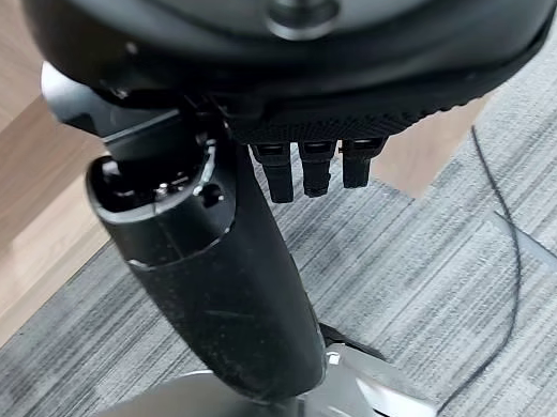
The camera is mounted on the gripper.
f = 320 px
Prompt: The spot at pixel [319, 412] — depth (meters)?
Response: 0.142 m.

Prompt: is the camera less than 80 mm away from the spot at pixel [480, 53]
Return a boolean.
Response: True

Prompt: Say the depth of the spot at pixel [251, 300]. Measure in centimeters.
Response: 6.9 cm.

